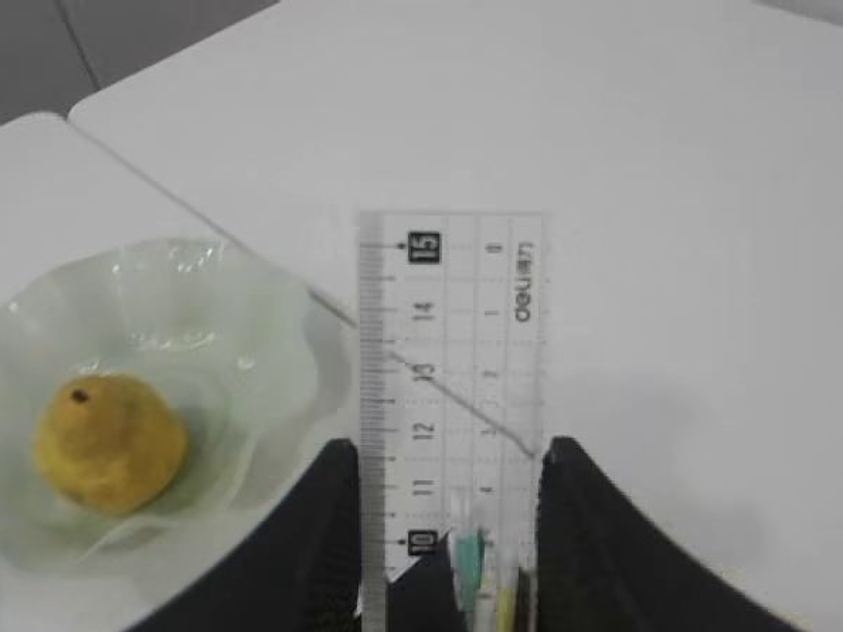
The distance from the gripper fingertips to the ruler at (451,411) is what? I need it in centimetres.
approx. 1.1 centimeters

